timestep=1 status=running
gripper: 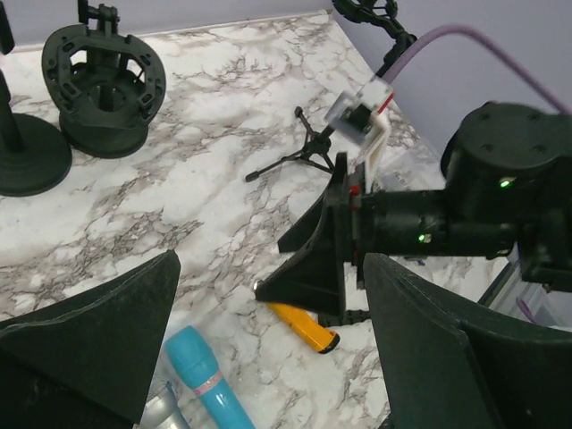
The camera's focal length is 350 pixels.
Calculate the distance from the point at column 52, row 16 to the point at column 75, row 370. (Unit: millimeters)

577 mm

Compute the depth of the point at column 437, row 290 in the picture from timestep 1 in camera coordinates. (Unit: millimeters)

101 mm

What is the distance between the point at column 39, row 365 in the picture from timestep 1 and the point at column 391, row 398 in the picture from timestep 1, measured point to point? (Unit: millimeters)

101 mm

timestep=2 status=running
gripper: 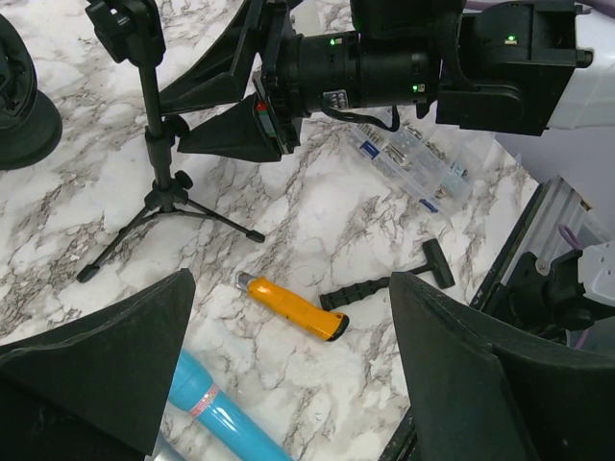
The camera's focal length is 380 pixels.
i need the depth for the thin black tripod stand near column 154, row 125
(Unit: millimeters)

285 mm

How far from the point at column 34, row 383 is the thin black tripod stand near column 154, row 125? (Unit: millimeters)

260 mm

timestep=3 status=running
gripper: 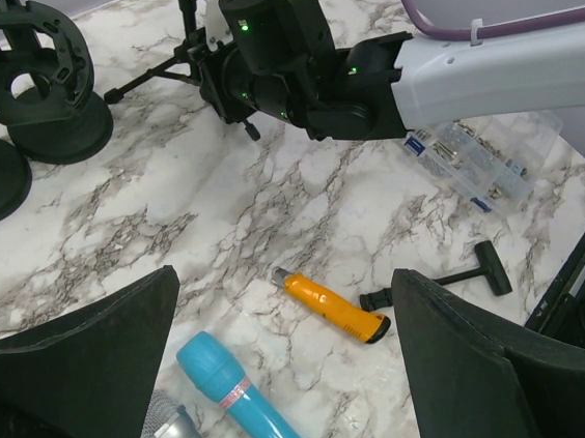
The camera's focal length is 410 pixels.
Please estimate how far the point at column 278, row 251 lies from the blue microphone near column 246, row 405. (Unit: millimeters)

175 mm

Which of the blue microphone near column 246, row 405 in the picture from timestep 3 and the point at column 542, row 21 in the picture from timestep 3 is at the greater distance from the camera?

the blue microphone near column 246, row 405 in the picture from timestep 3

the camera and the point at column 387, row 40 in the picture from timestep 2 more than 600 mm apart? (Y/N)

N

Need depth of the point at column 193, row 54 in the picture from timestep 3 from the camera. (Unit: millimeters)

397 mm

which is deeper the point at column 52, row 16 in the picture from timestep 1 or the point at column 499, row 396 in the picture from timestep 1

the point at column 52, row 16 in the picture from timestep 1

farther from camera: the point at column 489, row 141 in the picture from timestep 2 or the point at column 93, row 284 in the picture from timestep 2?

the point at column 489, row 141 in the picture from timestep 2

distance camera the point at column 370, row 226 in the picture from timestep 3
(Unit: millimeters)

519 mm

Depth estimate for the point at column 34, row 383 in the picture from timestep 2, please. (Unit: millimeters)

61 mm

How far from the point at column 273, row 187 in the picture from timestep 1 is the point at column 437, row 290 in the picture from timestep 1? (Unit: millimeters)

478 mm

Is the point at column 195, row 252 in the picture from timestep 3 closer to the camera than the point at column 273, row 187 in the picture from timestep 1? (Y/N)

Y

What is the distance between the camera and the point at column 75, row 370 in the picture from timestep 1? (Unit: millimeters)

76 mm

